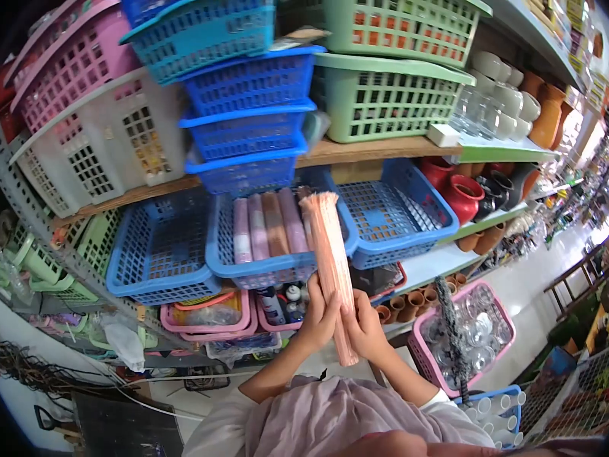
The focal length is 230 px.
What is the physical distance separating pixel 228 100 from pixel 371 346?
0.382m

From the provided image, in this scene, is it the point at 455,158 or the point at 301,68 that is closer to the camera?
the point at 301,68

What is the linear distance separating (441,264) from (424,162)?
0.697 m

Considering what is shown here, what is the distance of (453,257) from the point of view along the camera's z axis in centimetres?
111.8

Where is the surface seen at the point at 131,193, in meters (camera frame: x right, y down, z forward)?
(-0.261, -0.051, 0.277)

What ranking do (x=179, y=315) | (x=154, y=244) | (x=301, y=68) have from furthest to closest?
(x=179, y=315)
(x=154, y=244)
(x=301, y=68)

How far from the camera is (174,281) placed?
0.418m

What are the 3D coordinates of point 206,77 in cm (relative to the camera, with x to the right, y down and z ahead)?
(-8.2, -12.2, 14.8)

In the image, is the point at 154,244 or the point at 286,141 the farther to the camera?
the point at 154,244

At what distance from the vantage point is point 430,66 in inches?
8.83

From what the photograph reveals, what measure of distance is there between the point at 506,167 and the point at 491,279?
1697 mm

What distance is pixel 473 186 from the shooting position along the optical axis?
60.3 centimetres

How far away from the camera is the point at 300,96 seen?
0.191 m

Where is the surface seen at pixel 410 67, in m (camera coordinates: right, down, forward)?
(0.131, -0.203, 0.219)

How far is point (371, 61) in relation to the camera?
21.1 cm

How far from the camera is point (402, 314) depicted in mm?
1254

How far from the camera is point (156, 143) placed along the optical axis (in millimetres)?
239

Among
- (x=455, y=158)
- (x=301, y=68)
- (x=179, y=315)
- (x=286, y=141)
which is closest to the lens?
(x=301, y=68)

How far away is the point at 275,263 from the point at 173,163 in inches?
9.94

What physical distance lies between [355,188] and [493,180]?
21.18 inches

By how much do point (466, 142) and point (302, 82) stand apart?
1.458 ft

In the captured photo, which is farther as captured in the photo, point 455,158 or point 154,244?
point 154,244

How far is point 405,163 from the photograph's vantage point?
694 mm
